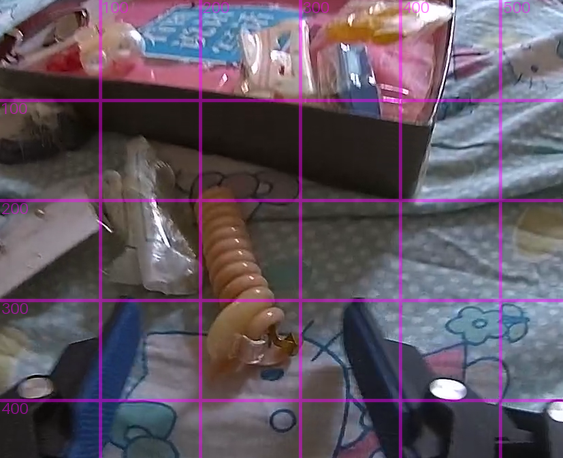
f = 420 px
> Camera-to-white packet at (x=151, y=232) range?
About 141 millimetres
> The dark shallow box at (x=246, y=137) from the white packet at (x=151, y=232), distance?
About 59 millimetres
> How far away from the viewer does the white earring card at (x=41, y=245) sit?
About 145 millimetres
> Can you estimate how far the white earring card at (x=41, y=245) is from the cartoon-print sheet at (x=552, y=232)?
About 211 millimetres
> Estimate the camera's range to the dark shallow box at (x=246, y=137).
About 172 millimetres
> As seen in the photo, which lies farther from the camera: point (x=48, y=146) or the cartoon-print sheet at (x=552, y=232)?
Point (x=48, y=146)
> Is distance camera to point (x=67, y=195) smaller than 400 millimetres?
Yep
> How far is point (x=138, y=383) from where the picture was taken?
About 125 millimetres
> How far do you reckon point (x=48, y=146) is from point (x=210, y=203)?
About 109 millimetres
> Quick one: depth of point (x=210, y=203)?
About 158 millimetres
